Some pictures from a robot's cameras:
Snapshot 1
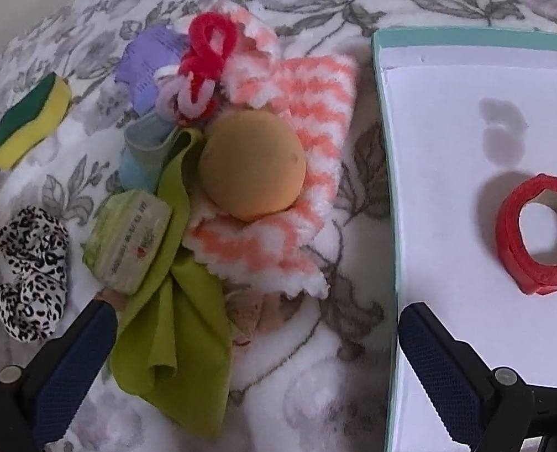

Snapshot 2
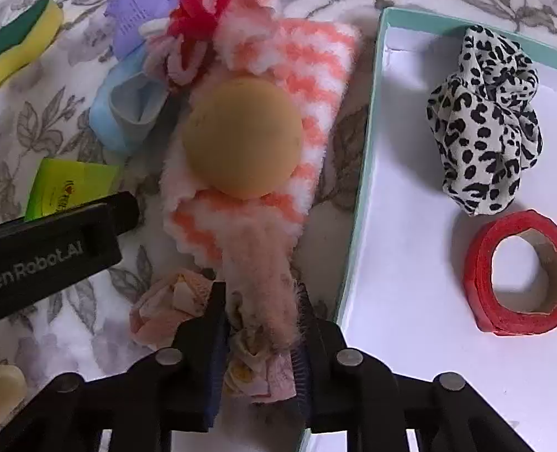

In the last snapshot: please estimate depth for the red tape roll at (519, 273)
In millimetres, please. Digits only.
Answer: 127
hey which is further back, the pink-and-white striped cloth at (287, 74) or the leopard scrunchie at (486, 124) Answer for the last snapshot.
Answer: pink-and-white striped cloth
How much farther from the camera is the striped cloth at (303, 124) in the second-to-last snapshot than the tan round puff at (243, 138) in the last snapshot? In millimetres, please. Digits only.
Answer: 34
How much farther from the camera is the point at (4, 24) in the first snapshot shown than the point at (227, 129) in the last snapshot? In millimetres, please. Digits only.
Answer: 281
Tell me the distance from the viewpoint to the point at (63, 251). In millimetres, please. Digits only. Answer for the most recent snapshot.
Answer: 83
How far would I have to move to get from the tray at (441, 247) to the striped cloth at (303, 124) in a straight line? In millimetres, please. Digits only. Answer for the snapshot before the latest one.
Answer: 89
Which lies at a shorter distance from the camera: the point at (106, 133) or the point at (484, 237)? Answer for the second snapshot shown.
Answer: point at (484, 237)
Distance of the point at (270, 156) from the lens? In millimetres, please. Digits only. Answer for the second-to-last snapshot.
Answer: 144
